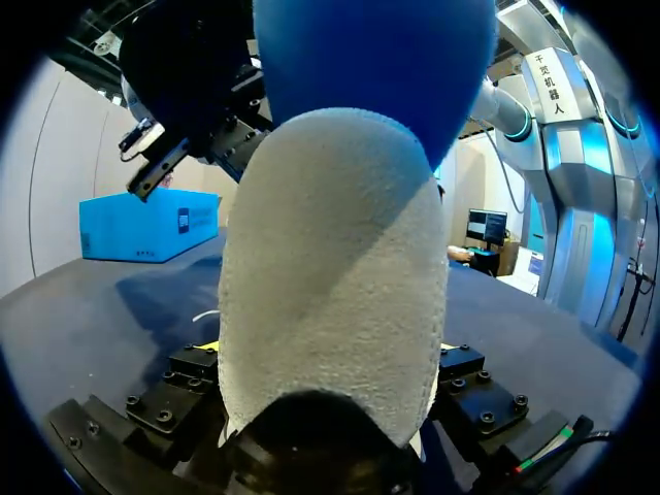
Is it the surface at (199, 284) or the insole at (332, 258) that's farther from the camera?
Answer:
surface at (199, 284)
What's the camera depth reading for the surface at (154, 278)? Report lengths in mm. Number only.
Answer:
249
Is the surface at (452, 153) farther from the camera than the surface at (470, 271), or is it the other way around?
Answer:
surface at (452, 153)
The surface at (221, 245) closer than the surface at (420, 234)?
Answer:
No
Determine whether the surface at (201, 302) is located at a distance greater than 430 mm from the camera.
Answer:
No
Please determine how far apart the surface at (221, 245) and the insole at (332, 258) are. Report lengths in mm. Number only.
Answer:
536
